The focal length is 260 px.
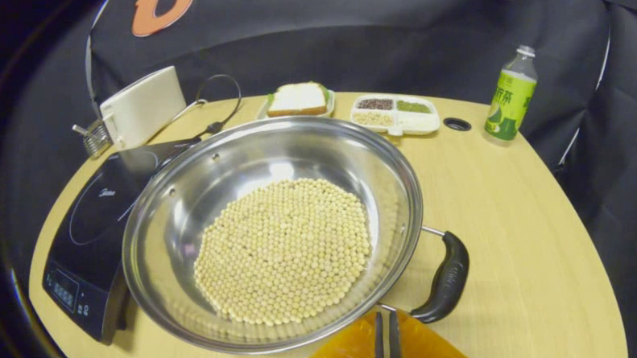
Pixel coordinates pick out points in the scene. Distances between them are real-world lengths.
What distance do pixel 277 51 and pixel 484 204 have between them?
2.334 ft

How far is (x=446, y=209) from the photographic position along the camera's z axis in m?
0.28

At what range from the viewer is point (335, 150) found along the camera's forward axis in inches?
11.43

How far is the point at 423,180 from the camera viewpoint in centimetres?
32.5

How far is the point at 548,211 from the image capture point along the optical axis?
0.24 meters

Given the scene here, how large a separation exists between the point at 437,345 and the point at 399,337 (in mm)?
19

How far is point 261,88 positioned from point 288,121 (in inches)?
21.38

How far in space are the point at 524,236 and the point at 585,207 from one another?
63.4cm

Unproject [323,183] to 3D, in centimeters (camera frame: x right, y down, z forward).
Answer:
(0.5, 0.6, 29.6)

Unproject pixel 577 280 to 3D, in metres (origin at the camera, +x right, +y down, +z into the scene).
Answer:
(0.281, 0.120, 0.155)

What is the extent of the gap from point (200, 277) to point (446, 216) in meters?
0.28

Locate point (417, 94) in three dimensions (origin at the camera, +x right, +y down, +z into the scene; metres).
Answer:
(0.284, -0.303, 0.716)

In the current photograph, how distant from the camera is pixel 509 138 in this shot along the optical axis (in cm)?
35.8

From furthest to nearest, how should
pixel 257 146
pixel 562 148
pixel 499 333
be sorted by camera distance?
1. pixel 562 148
2. pixel 257 146
3. pixel 499 333

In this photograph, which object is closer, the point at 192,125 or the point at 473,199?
the point at 473,199

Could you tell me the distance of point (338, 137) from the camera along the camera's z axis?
0.28 metres

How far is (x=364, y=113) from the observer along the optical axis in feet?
1.58

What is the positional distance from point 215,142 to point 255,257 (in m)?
0.17

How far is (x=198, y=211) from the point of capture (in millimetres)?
289

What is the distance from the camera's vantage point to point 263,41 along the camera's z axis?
66.6 centimetres

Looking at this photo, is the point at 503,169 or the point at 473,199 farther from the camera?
the point at 503,169

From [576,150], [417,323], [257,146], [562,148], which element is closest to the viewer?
[417,323]
